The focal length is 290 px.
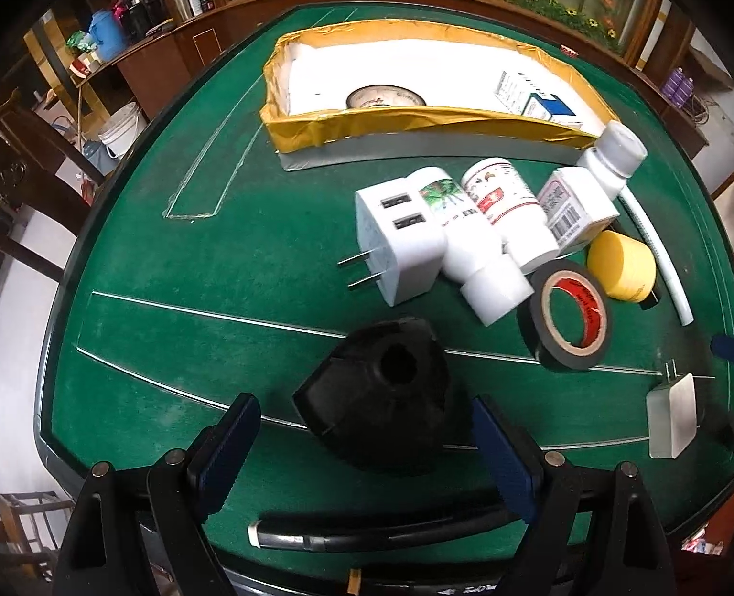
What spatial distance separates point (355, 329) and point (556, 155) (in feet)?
0.653

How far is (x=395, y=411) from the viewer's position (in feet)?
0.323

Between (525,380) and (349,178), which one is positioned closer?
(525,380)

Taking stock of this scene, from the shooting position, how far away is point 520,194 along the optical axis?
0.128 m

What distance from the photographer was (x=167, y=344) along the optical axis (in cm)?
13.7

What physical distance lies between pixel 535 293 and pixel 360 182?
0.393ft

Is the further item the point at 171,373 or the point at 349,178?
the point at 349,178

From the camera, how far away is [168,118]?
0.715 ft

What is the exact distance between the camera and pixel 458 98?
20.4cm

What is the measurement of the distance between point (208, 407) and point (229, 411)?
0.047 m

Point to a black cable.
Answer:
(378,531)

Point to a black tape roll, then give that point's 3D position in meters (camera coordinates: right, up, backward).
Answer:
[566, 316], at (0.114, -0.009, -0.139)

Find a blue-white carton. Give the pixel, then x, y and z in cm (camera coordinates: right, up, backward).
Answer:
(541,101), at (13.7, 15.8, -16.2)

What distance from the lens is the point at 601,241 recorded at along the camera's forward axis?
0.436 feet

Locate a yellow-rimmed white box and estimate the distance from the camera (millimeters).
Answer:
(415, 124), 142 millimeters

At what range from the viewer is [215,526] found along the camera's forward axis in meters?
0.102

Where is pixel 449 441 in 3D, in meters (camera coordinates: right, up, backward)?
(0.039, -0.066, -0.120)

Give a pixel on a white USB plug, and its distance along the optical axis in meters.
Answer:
[397, 247], 0.099 meters

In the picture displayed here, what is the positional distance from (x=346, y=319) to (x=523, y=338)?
0.303ft

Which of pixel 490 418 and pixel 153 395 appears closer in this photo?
pixel 490 418

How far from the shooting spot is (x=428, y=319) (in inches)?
5.56

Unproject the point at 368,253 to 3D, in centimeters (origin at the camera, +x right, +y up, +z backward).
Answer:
(0.1, 2.1, -14.0)

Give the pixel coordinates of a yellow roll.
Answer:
(619,265)
